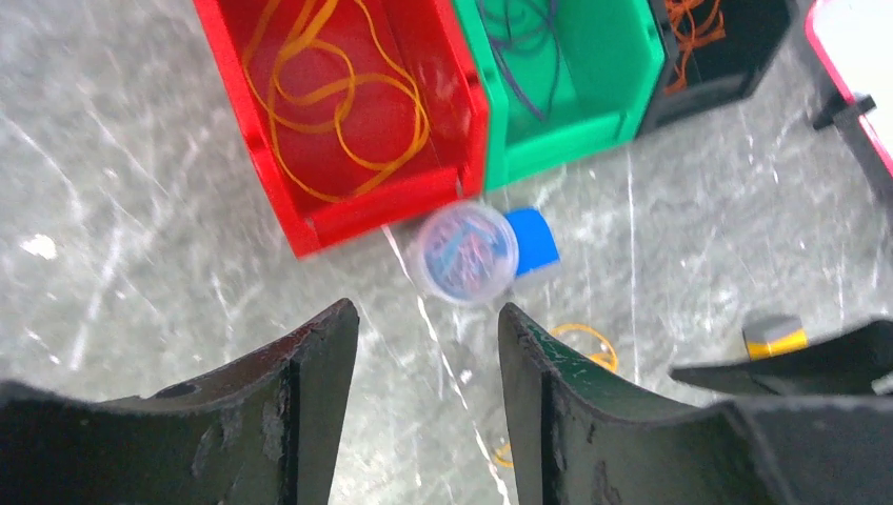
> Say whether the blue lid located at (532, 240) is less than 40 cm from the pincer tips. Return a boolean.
True
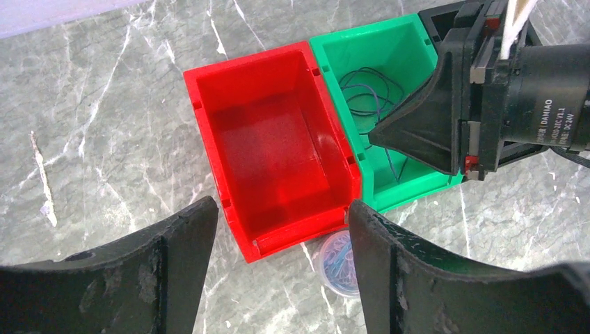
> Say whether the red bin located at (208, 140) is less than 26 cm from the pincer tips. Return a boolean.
True
